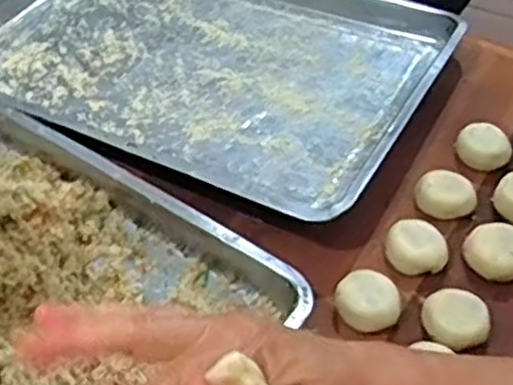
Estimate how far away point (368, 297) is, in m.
0.62
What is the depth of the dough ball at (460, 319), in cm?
60.7
